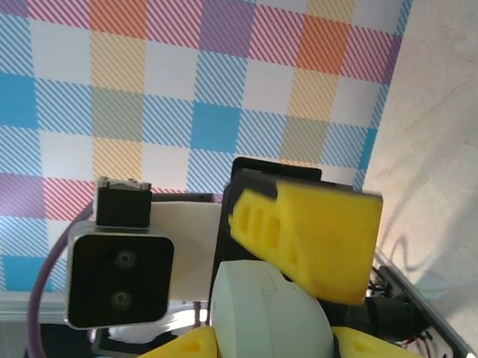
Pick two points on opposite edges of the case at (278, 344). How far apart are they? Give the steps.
Physical size ≈ 2.7 cm
Endpoints: (217, 346), (333, 344)
Size in pixels = √((333 - 217)² + (346 - 344)²) = 116 px
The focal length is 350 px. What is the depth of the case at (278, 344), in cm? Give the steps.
Depth = focal length · physical size / size in pixels = 350 · 2.7 / 116 = 8.1 cm
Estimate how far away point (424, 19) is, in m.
0.542
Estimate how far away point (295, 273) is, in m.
0.095
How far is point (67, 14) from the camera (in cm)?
55.6
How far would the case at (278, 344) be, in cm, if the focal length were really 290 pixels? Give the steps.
Depth = focal length · physical size / size in pixels = 290 · 2.7 / 116 = 6.8 cm
